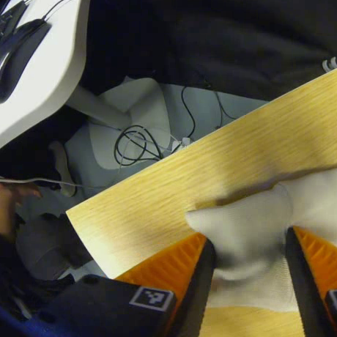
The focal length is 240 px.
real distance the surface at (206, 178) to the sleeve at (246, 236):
49 millimetres
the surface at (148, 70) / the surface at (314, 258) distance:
1060 millimetres
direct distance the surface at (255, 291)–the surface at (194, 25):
852 millimetres
